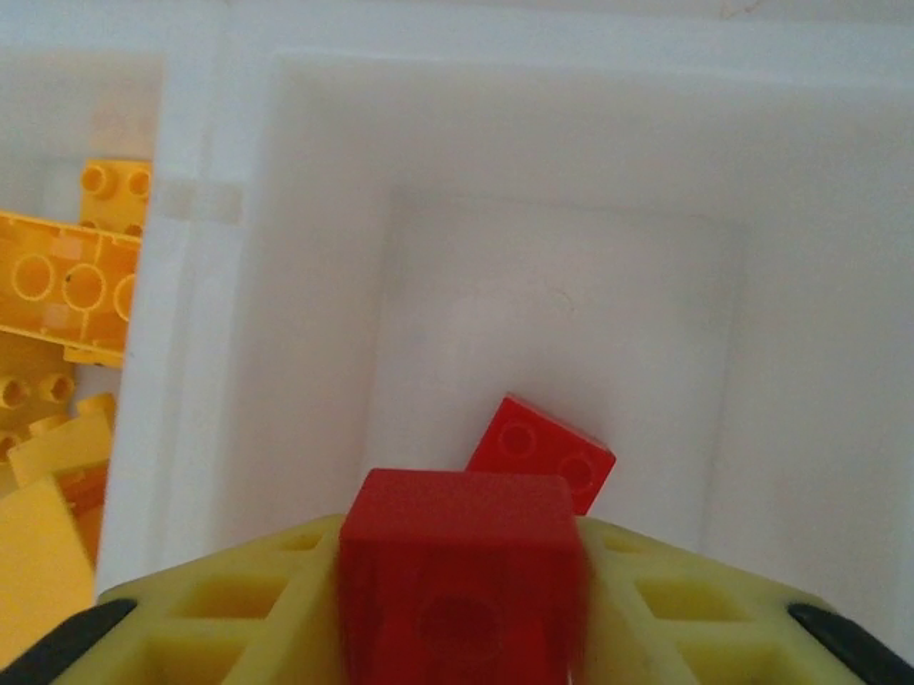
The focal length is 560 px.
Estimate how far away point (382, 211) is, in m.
0.152
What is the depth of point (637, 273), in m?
0.154
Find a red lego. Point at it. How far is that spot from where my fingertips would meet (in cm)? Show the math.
Where the fingertips would meet: at (462, 543), depth ≈ 9.4 cm
Red lego: at (524, 441), depth ≈ 14.0 cm
Ahead = object depth − fingertip depth = 14.0 − 9.4 = 4.6 cm
Right of the fingertips ≈ 1.6 cm
Down from the fingertips ≈ -0.9 cm
Total distance = √(ahead² + right² + down²) = √(4.6² + 1.6² + (-0.9)²) = 5.0 cm
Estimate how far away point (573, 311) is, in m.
0.157
